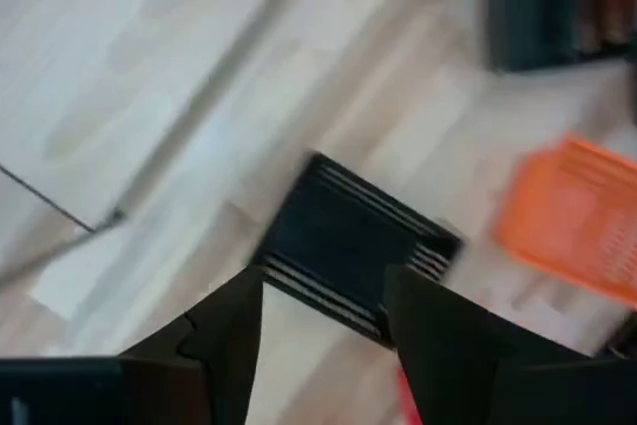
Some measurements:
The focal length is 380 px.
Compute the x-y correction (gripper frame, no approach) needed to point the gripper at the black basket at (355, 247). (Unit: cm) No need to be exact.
Right: 5 cm / down: 8 cm.
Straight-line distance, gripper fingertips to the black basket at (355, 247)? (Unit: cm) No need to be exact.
Around 23 cm.
